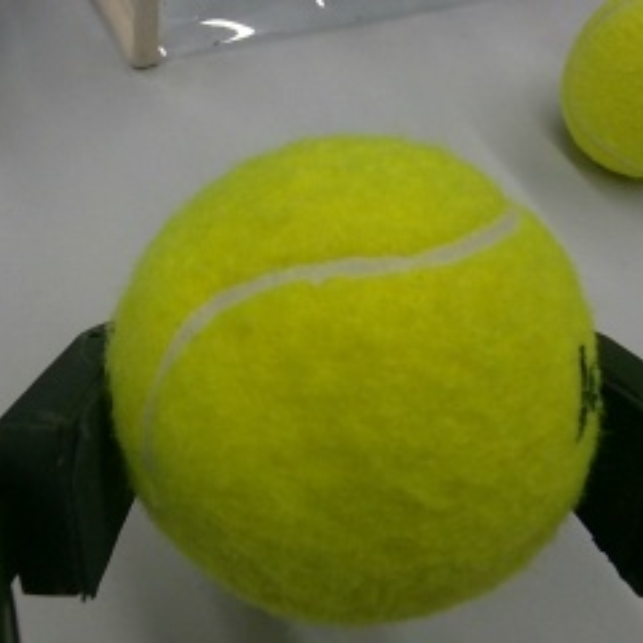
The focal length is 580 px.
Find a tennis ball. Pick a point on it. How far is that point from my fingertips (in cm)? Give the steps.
Where the fingertips would meet: at (334, 354), depth ≈ 11.2 cm
Tennis ball: at (354, 349), depth ≈ 5.8 cm
Forward = object depth - fingertip depth = 5.8 - 11.2 = -5.4 cm
Right of the fingertips ≈ -0.2 cm
Down from the fingertips ≈ -0.4 cm
Distance = sqrt(forward^2 + right^2 + down^2) = sqrt((-5.4)^2 + (-0.2)^2 + (-0.4)^2) = 5.4 cm
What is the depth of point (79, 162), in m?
0.190
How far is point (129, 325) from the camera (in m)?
0.069
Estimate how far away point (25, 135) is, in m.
0.194
